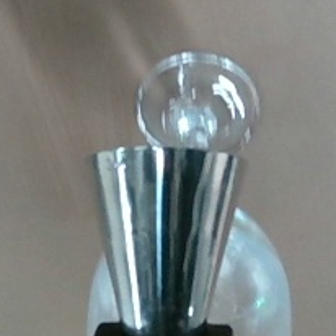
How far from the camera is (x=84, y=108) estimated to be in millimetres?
363

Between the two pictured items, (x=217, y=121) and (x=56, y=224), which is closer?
(x=217, y=121)

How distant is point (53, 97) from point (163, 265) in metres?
0.24

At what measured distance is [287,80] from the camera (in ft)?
1.13

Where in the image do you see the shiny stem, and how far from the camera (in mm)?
[160,238], 139 mm

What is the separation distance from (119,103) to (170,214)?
227 millimetres

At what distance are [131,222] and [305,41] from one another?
220 mm

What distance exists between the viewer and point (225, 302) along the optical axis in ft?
0.87

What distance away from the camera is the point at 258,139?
36.9 centimetres

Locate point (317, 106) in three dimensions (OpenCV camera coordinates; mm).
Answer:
(84, -35, 353)

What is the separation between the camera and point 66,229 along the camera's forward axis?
422 millimetres

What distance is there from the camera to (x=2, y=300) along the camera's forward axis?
469 millimetres

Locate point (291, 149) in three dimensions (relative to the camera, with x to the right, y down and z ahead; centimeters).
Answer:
(7.3, -1.1, 37.1)

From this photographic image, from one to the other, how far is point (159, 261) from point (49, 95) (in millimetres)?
236

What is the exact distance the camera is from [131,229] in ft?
0.46

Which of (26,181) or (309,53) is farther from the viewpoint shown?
(26,181)

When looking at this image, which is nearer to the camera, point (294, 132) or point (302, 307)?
point (294, 132)

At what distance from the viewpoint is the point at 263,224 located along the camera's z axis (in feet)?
1.34
